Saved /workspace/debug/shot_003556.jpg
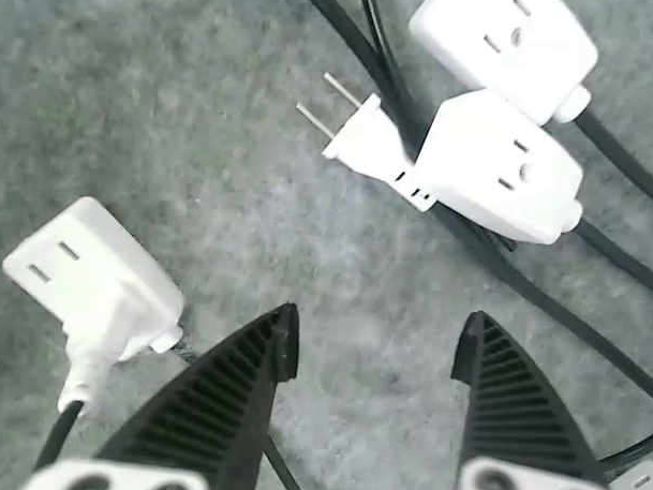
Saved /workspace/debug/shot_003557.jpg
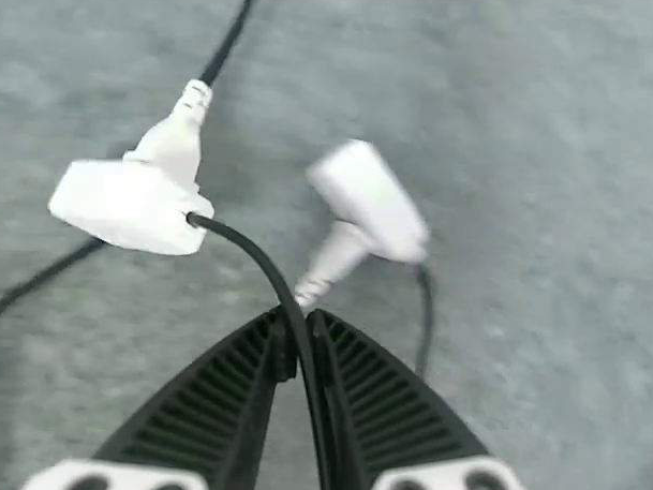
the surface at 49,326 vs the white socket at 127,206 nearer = the white socket at 127,206
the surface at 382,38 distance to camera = 21.7 centimeters
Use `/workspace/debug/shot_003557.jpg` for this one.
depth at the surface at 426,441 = 8.2 centimeters
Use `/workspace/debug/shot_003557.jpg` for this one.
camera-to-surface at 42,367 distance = 18.4 centimeters
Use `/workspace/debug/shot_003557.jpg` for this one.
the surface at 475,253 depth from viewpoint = 23.4 centimeters
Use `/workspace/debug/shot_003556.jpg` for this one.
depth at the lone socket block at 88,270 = 15.0 centimeters
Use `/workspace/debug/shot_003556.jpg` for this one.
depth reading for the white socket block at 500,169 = 13.5 centimeters
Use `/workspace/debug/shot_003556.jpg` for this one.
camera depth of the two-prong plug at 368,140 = 15.0 centimeters
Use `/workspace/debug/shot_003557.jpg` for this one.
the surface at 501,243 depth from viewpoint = 23.8 centimeters
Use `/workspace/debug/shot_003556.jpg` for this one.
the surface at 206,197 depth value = 16.5 centimeters
